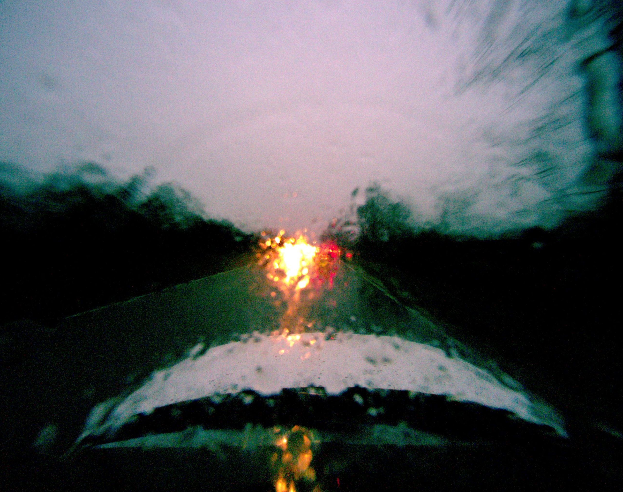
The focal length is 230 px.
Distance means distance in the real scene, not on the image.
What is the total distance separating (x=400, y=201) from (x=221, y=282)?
50.3ft

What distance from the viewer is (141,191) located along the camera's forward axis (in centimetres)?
1621

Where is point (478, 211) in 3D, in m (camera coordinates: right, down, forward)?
(7.74, -1.59, 10.67)

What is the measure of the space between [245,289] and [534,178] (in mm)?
9811

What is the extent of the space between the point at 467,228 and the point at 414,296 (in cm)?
479

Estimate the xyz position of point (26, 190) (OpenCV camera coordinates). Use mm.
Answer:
(-10734, -2083, 9073)

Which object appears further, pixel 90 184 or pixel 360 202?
pixel 360 202

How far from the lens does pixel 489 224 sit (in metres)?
8.87

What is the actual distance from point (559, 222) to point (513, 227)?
4.34 feet

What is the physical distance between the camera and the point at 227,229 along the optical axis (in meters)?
28.8

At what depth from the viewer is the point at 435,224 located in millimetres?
12249

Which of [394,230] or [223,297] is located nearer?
[223,297]

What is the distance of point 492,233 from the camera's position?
8.54 meters

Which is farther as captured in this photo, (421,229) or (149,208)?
(149,208)

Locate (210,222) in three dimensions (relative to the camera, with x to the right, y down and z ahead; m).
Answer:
(-9.62, -2.24, 22.62)

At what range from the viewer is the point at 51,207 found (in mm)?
9426

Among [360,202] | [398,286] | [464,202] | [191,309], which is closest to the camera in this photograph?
[191,309]

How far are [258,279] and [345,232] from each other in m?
40.6

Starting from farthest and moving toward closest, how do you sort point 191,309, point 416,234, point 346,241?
point 346,241
point 416,234
point 191,309

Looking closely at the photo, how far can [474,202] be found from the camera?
11.4 metres

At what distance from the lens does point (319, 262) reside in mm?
18247

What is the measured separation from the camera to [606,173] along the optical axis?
422cm

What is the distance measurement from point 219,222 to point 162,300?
20.7 metres
